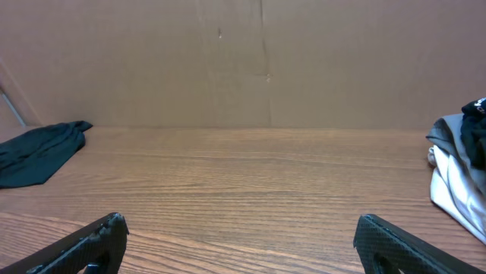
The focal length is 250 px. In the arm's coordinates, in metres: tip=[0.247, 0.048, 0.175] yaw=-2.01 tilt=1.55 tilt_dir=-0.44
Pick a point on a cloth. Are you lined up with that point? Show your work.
Cloth: pixel (456, 195)
Going straight down, the gripper lands: below the picture
Error right in the picture ≈ 0.265 m
Error up in the picture ≈ 0.184 m
Picture right, in the arm's axes = (cos(yaw), sin(yaw)) = (cos(-2.01), sin(-2.01)) = (-0.425, -0.905)
Picture up, in the arm's axes = (-sin(yaw), cos(yaw)) = (0.905, -0.425)
Move = error right · picture right + error up · picture up = 0.265 · (-0.425, -0.905) + 0.184 · (0.905, -0.425) = (0.054, -0.318) m
New position = tip + move = (0.247, 0.048) + (0.054, -0.318) = (0.301, -0.270) m
Distance to move = √(0.054² + (-0.318)²) = 0.323 m
Lined up (within 0.02 m)? 0.323 ≥ 0.02, so no
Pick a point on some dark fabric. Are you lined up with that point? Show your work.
Dark fabric: pixel (473, 128)
Going straight down, the gripper lands: below the picture
Error right in the picture ≈ 0.306 m
Error up in the picture ≈ 0.233 m
Picture right, in the arm's axes = (cos(yaw), sin(yaw)) = (cos(-2.01), sin(-2.01)) = (-0.425, -0.905)
Picture up, in the arm's axes = (-sin(yaw), cos(yaw)) = (0.905, -0.425)
Move = error right · picture right + error up · picture up = 0.306 · (-0.425, -0.905) + 0.233 · (0.905, -0.425) = (0.081, -0.376) m
New position = tip + move = (0.247, 0.048) + (0.081, -0.376) = (0.328, -0.328) m
Distance to move = √(0.081² + (-0.376)²) = 0.385 m
Lined up (within 0.02 m)? 0.385 ≥ 0.02, so no
